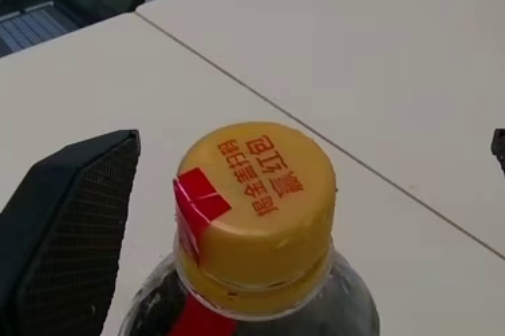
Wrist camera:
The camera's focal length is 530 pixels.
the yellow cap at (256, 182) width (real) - 0.026 m
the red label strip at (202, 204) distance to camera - 0.088 m
